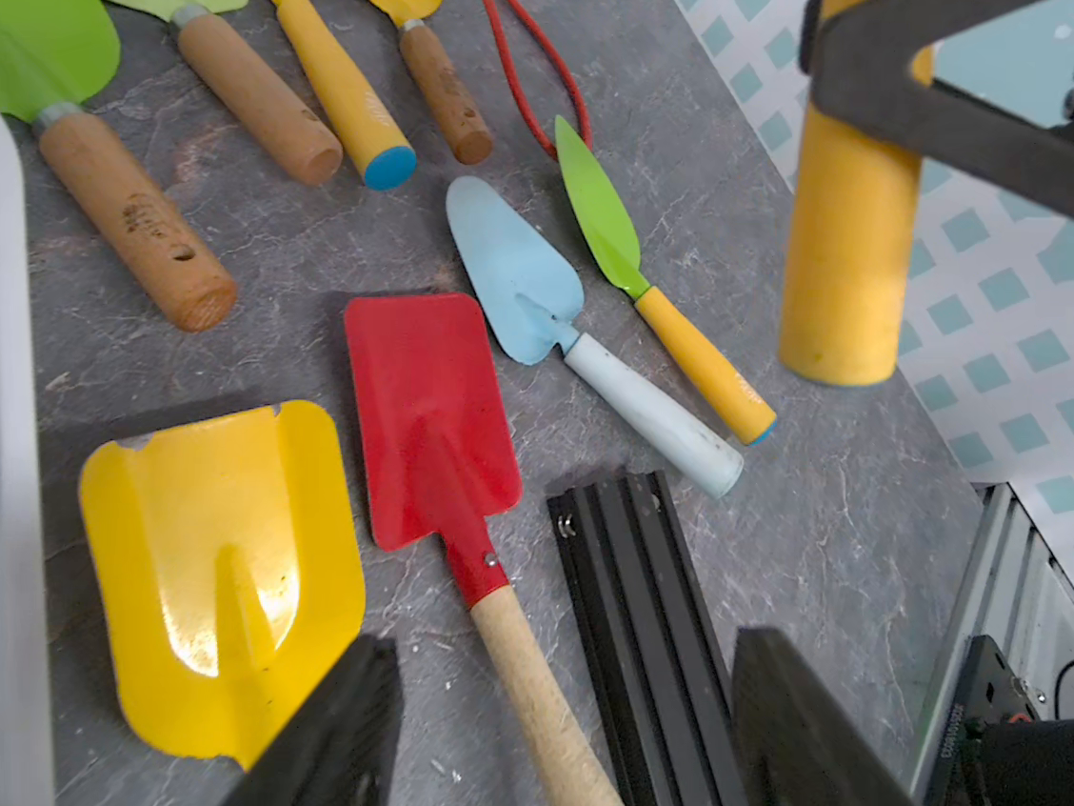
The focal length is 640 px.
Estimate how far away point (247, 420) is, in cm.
20.3
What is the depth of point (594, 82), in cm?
48.2
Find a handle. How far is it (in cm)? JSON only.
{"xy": [653, 413], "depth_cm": 32.1}
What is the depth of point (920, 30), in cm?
10.7
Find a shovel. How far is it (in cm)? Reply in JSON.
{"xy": [444, 480], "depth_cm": 25.2}
